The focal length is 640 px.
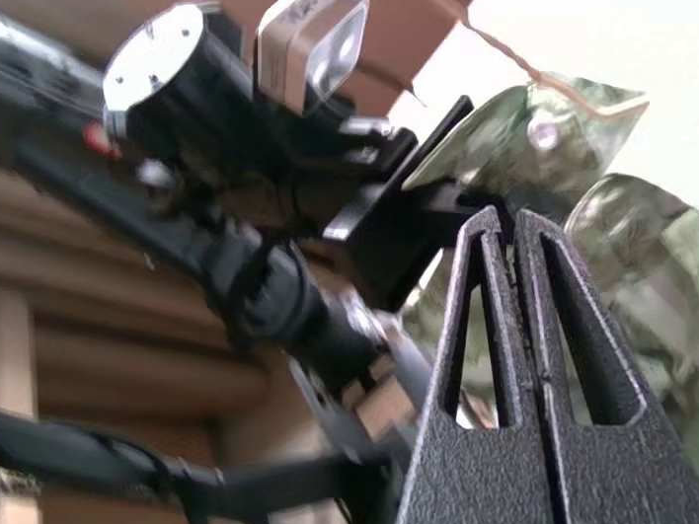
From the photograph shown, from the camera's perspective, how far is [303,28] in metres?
0.243

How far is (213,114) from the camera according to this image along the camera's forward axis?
28.9 cm

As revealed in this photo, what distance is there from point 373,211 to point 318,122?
0.166 ft

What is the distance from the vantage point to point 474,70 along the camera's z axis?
0.744 meters

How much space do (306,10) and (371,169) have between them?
0.071 meters

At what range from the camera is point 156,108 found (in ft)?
0.920

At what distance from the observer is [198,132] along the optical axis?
291 millimetres

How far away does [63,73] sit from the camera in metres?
0.453

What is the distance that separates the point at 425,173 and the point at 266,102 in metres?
0.082

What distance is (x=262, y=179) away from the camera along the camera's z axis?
1.011 feet

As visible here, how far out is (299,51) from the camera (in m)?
0.242

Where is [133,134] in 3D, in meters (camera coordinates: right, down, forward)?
(-0.092, -0.055, 0.293)

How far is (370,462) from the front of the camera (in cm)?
41.9

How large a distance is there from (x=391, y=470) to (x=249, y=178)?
0.220 m

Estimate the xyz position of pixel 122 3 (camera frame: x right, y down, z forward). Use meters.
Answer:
(-0.536, -0.624, 1.623)

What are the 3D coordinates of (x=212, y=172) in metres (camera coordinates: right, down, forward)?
(-0.062, -0.042, 0.311)

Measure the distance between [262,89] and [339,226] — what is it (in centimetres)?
6.4
